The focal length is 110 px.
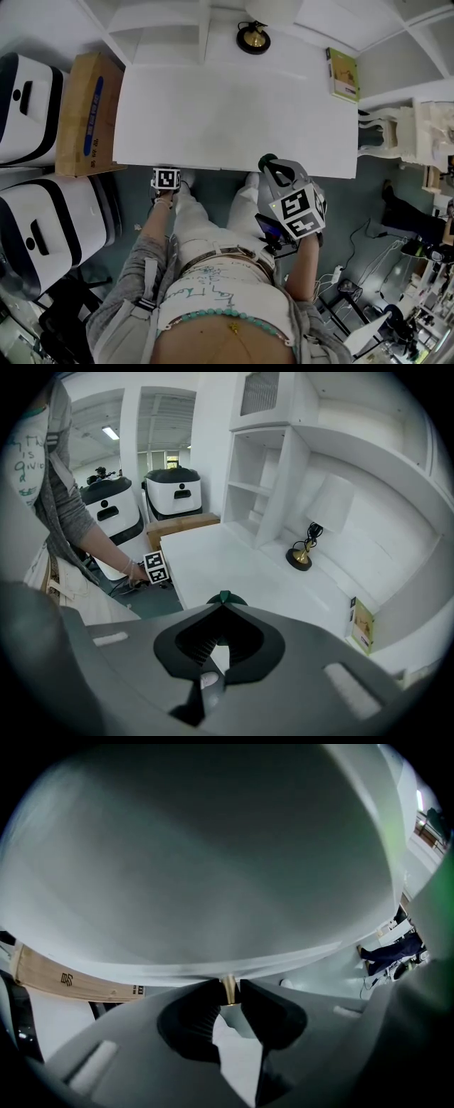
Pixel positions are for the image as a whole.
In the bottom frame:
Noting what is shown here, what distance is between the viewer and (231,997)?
9.3 centimetres

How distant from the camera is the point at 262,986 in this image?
3.00 inches
